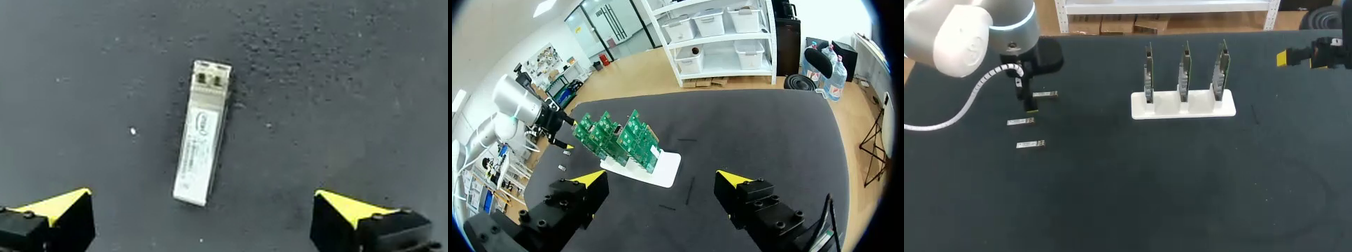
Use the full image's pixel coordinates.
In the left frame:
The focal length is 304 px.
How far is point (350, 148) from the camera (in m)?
0.109
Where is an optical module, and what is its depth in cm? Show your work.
Pixel: (202, 113)
Endpoints: (183, 130), (222, 136)
Size in the image = sqrt((222 - 183)**2 + (136 - 130)**2) = 39 px
Real size ~ 1.5 cm
Distance = focal length * real size / size in the image = 304 * 1.5 / 39 = 11.7 cm
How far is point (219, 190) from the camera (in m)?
0.122
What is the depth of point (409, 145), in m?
0.102
